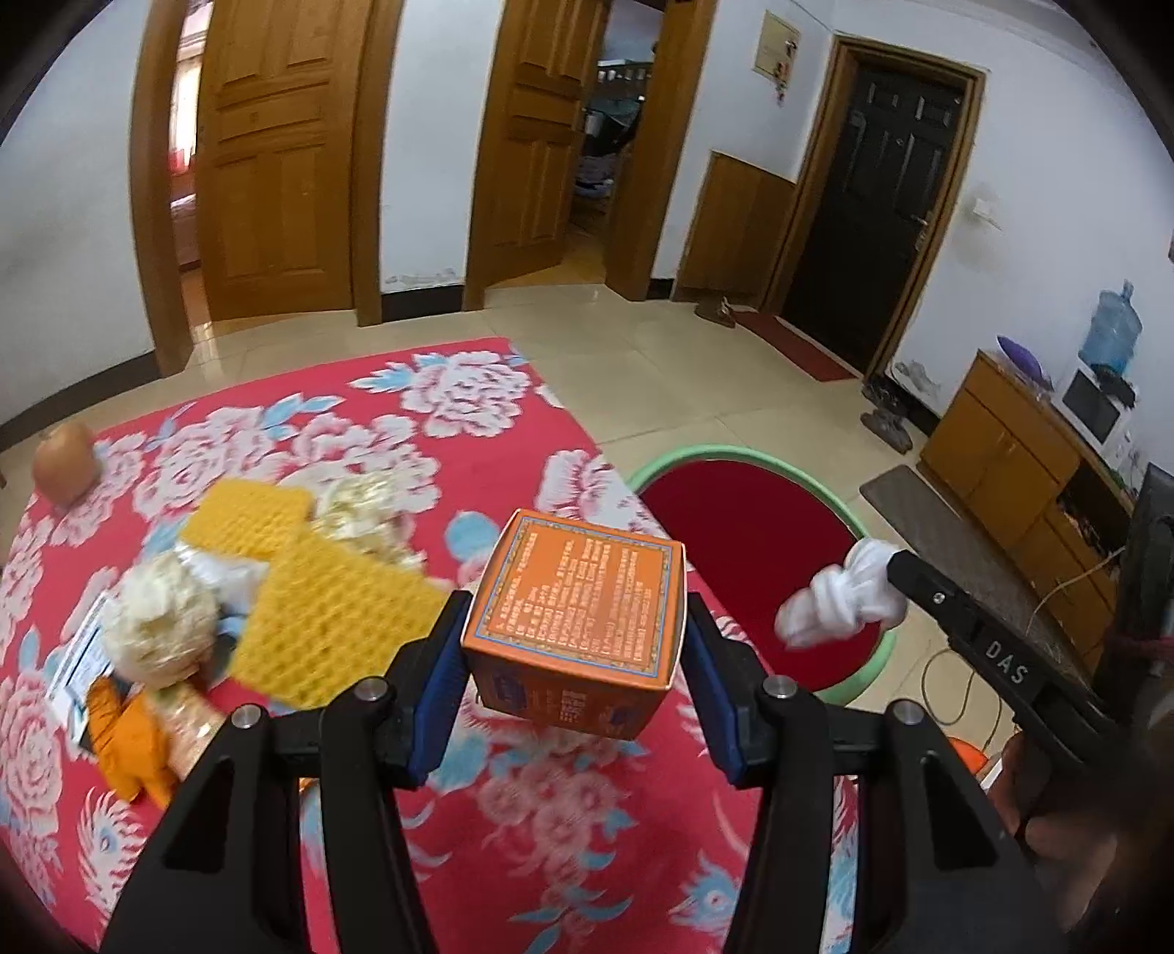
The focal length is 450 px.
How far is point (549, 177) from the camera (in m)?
1.954
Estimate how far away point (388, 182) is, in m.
1.231
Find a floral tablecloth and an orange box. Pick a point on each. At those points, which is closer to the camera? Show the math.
Floral tablecloth: at (441, 441), depth ~ 31.5 cm
Orange box: at (577, 602), depth ~ 10.1 cm
Compare the depths: 10.1 < 31.5
Closer to the camera: orange box
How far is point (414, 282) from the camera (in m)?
1.577
